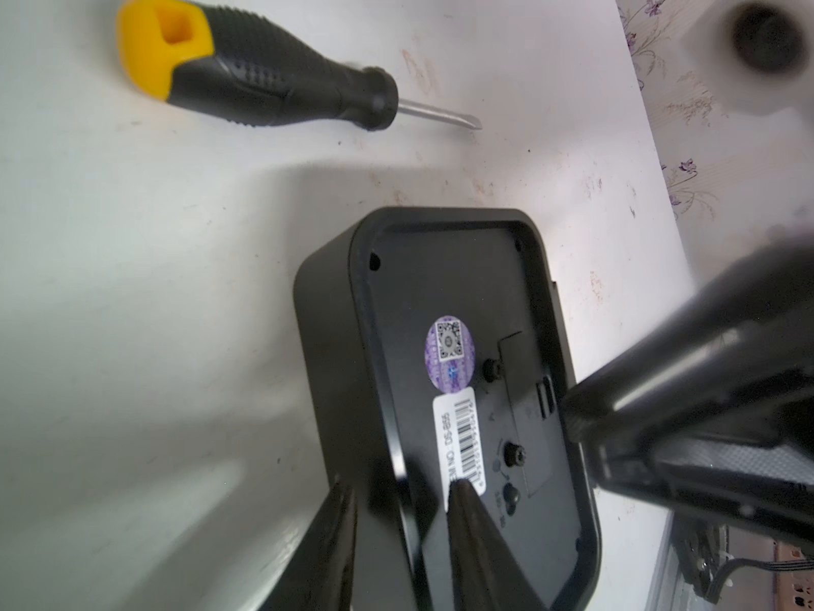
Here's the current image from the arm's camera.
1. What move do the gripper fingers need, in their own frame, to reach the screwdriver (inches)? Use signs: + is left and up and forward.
1.6, 3.8, 1.9
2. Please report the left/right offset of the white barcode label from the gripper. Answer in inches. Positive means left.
-0.7
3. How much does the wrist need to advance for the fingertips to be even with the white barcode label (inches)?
0.6
